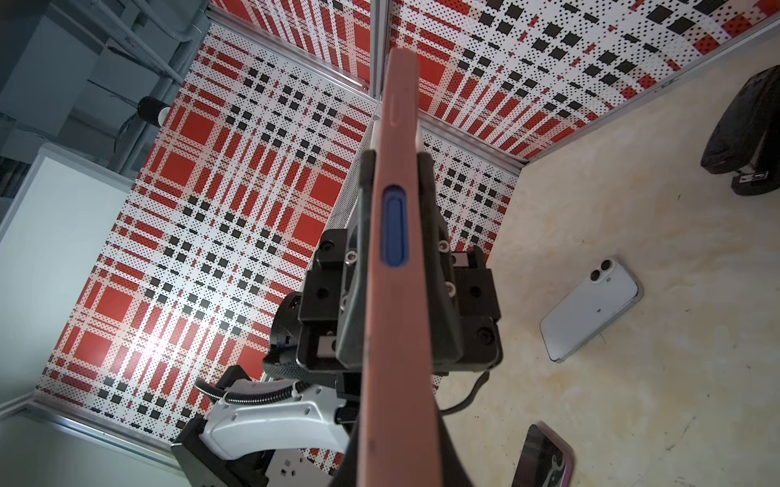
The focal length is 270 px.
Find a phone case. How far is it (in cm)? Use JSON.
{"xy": [599, 300], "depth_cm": 34.8}
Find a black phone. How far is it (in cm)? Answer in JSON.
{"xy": [545, 464], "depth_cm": 32.6}
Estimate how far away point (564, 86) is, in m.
0.524
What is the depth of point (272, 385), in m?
0.304
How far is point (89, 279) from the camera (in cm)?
69.2
